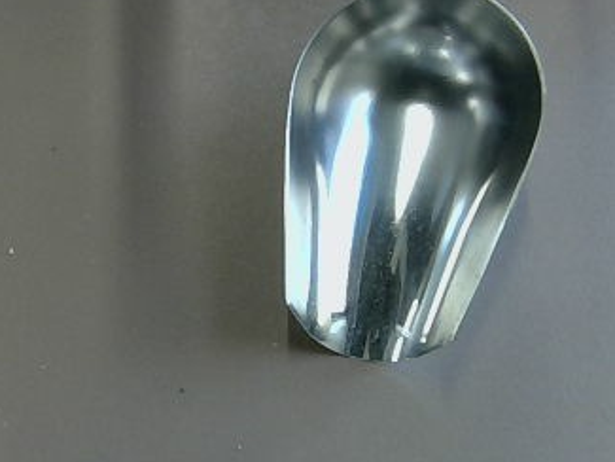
Q1. How far does the camera sit from the surface at (x=74, y=449)? [cm] Format: JSON
A1. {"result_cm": 35.1}

Q2. How far does the camera sit from the surface at (x=281, y=436)? [cm] Format: JSON
A2. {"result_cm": 35.3}

Q3. How far does the camera sit from the surface at (x=57, y=408)? [cm] Format: JSON
A3. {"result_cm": 35.6}

Q4. How far does the camera sit from the surface at (x=260, y=300)? [cm] Format: JSON
A4. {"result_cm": 36.9}

Q5. How far does the camera sit from the surface at (x=504, y=370)? [cm] Format: JSON
A5. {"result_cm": 36.1}

Q6. How far does the camera sit from the surface at (x=356, y=390)? [cm] Format: JSON
A6. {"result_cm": 35.9}

Q7. Please tell me the depth of the surface at (x=333, y=226) as seen from the camera. [cm] Format: JSON
A7. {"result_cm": 35.6}

Q8. How far from the surface at (x=260, y=300) is the surface at (x=356, y=390)? [cm] Format: JSON
A8. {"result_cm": 5.5}

